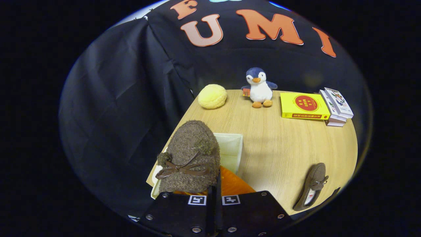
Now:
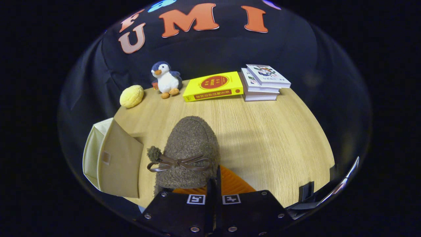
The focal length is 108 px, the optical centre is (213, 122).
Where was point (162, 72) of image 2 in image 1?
[261, 81]
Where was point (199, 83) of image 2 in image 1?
[293, 100]
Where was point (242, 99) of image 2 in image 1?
[324, 123]
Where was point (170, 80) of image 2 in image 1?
[266, 91]
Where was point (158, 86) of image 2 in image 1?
[250, 93]
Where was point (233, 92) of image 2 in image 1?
[321, 117]
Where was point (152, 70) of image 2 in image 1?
[250, 76]
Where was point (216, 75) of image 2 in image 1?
[305, 95]
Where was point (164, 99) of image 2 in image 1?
[255, 108]
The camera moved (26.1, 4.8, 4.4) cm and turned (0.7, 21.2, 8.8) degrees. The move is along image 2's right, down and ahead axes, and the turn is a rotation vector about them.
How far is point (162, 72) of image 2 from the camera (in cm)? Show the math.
Match in image 1: (261, 81)
Lens distortion: too large to triangulate
Depth by eye ≈ 43.4 cm
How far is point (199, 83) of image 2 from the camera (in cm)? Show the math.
Match in image 1: (293, 100)
Lens distortion: too large to triangulate
Depth by eye ≈ 48.7 cm
